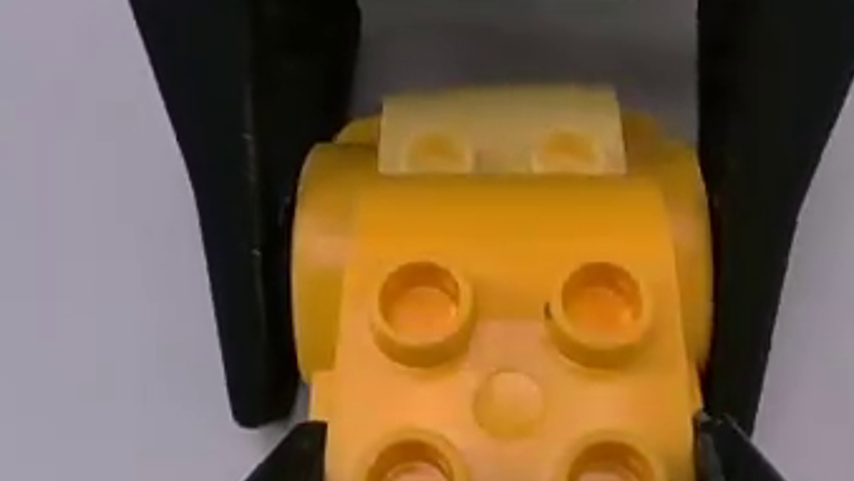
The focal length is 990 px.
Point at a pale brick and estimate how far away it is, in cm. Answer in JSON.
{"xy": [500, 124], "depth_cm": 11.7}
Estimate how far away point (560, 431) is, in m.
0.084
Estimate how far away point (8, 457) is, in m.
0.142
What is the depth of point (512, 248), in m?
0.094
